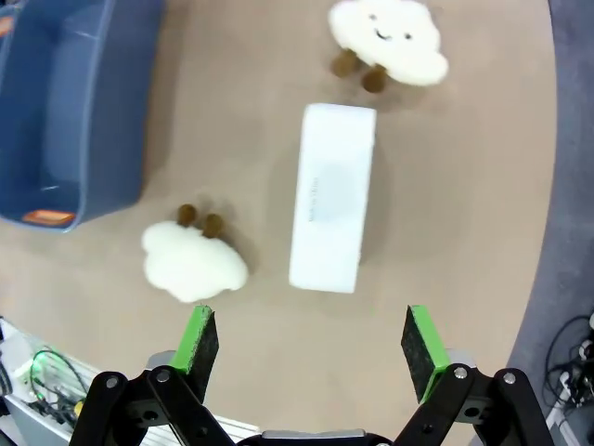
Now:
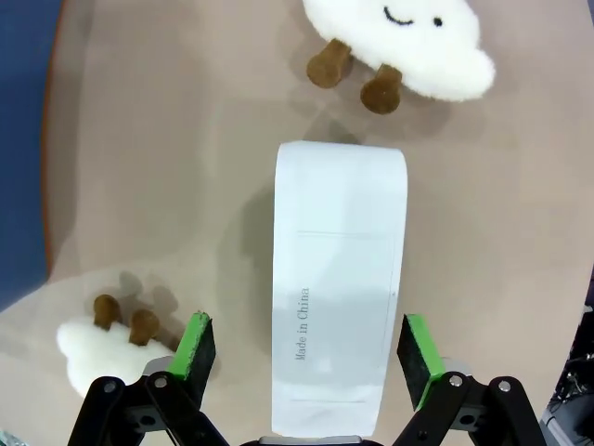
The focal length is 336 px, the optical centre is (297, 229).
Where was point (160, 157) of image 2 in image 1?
[235, 117]
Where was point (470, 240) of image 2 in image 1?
[437, 179]
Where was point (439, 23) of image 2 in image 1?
[409, 37]
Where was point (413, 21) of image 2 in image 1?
[391, 37]
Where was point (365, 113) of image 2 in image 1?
[365, 93]
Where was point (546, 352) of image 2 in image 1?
[510, 281]
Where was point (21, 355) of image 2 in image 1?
[95, 270]
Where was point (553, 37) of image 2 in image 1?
[507, 41]
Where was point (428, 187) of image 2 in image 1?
[406, 141]
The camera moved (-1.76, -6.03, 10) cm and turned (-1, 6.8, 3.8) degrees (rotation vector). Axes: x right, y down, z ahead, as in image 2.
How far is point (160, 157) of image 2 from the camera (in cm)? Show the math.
In image 1: (235, 117)
Lens distortion: too large to triangulate
Depth ≈ 18.4 cm
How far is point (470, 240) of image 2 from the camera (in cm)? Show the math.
In image 1: (437, 179)
Lens distortion: too large to triangulate
Depth ≈ 18.0 cm
